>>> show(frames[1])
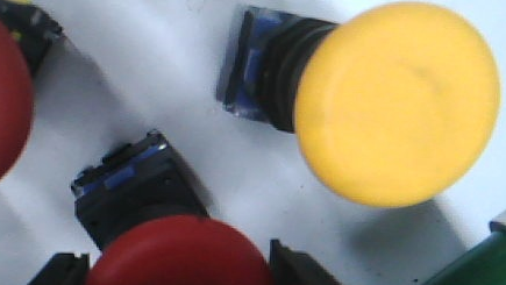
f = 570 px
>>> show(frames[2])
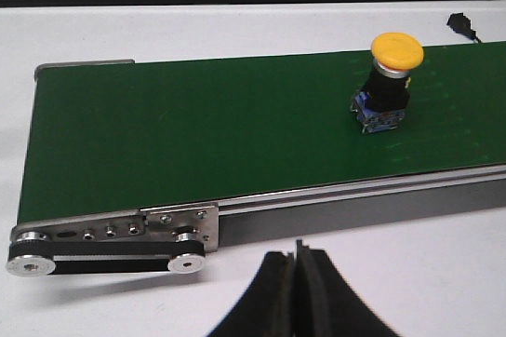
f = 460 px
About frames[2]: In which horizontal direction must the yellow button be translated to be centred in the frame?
left

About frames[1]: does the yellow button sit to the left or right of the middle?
right

